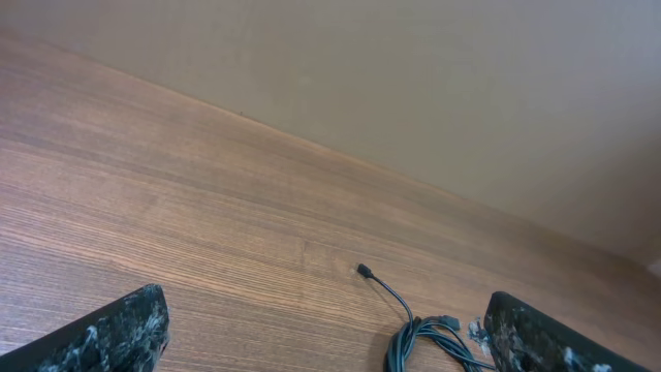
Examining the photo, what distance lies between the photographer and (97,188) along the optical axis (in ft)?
1.045

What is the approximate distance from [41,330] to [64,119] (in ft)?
0.896

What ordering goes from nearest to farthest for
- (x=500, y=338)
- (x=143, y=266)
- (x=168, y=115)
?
(x=500, y=338), (x=143, y=266), (x=168, y=115)

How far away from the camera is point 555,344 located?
0.222 feet

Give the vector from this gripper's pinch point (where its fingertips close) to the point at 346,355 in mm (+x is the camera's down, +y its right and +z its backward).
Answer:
(110, 14, -188)

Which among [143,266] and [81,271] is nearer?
[81,271]

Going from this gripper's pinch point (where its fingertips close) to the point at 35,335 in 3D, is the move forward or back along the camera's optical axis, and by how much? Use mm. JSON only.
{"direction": "forward", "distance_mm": 109}

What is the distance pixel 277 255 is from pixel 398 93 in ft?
1.242

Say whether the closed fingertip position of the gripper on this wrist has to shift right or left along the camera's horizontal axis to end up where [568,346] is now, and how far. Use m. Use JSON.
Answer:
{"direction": "right", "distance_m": 0.047}

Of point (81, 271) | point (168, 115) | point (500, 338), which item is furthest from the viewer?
point (168, 115)

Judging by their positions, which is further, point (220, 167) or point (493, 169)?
point (493, 169)

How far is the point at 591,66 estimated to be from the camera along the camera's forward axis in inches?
22.49

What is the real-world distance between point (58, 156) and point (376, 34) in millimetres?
453

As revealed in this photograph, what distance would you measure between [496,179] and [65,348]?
74.8cm

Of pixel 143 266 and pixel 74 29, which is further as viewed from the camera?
pixel 74 29

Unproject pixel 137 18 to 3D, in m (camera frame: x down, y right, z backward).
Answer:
(-0.258, -0.296, -0.508)

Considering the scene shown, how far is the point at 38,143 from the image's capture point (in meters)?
0.334

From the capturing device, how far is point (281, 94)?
58.1 cm

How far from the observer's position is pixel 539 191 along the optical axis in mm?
718

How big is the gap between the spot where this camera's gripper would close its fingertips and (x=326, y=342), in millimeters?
215

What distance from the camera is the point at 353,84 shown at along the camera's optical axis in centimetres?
57.7

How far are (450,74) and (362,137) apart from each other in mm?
188

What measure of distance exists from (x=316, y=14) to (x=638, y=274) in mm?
928

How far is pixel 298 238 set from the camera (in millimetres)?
384

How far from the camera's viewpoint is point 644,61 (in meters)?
0.570

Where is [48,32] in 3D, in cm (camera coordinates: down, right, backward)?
(-23.8, -43.7, -51.2)

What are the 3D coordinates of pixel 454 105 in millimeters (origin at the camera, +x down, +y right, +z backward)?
(-146, 224, -605)
